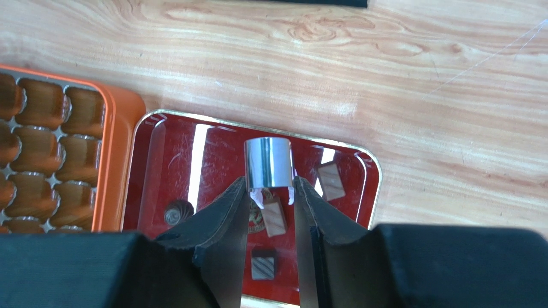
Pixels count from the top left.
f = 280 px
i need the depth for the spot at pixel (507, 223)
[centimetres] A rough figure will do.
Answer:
roughly 27 cm
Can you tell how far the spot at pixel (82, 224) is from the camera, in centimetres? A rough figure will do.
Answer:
roughly 26 cm
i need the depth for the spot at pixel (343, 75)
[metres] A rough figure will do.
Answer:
roughly 0.27 m
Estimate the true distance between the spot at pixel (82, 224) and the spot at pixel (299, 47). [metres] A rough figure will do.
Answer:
roughly 0.27 m
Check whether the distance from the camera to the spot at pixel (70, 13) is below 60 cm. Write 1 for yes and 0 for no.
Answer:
1
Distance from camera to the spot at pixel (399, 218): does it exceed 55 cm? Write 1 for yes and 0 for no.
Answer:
0
